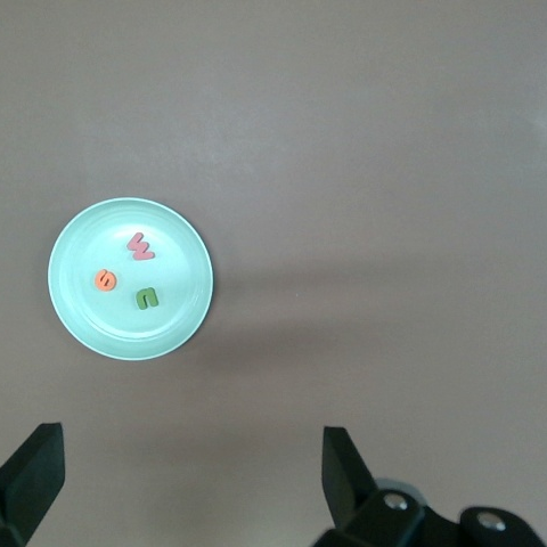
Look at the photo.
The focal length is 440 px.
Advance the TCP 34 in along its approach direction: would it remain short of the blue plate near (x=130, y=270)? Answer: Nope
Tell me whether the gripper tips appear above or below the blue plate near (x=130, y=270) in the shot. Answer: Below
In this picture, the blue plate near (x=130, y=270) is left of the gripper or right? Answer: Left
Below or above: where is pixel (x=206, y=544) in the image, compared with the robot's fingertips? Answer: Below
